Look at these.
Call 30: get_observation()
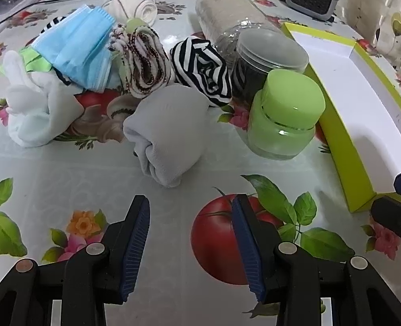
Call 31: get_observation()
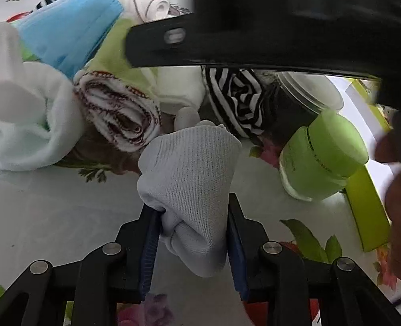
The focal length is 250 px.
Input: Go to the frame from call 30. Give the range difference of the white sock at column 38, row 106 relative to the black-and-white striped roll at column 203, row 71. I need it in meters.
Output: About -0.066 m.
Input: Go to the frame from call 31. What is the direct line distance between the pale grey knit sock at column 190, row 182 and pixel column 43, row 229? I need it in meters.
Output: About 0.086 m.
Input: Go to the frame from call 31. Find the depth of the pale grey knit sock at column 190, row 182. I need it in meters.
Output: About 0.098 m.
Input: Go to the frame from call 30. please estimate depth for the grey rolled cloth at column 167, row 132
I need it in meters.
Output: About 0.138 m.
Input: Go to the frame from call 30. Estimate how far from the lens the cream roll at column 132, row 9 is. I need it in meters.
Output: About 0.266 m.
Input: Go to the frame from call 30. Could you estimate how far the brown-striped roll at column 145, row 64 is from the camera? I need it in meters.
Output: About 0.163 m.
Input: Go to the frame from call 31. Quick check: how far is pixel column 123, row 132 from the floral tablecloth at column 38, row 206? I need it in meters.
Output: About 0.066 m.
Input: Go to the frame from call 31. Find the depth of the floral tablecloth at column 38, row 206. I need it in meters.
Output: About 0.115 m.
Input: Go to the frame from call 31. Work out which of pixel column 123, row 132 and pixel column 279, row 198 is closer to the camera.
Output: Pixel column 123, row 132.
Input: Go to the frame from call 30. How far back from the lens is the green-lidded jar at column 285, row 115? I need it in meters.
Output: About 0.162 m.
